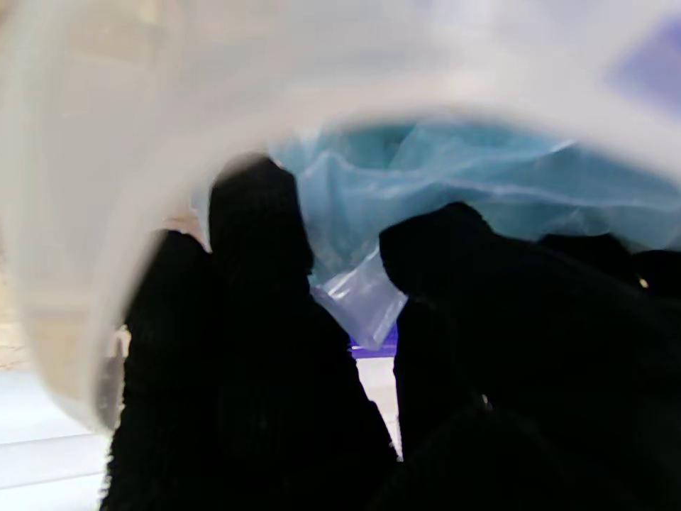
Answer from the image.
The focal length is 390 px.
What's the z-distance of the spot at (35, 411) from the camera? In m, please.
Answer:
0.268 metres
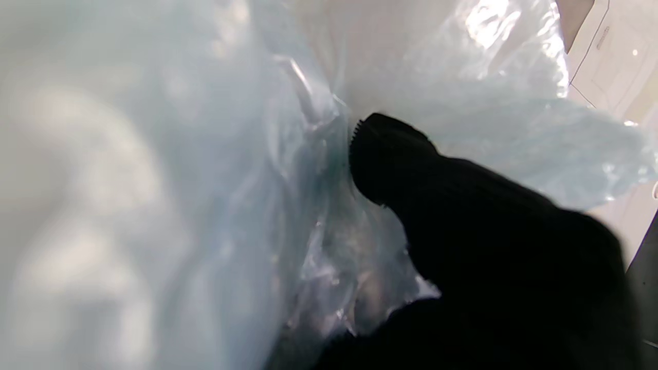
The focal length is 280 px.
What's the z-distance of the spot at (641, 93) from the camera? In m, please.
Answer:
0.699 metres
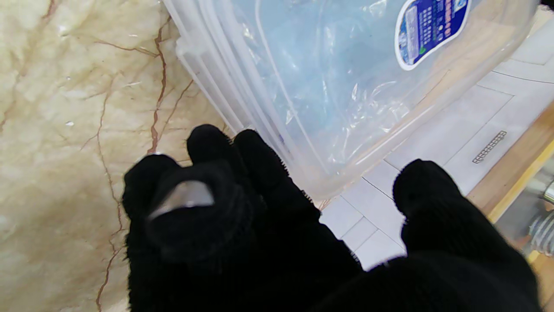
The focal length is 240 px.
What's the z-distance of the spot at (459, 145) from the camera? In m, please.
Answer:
0.378 metres
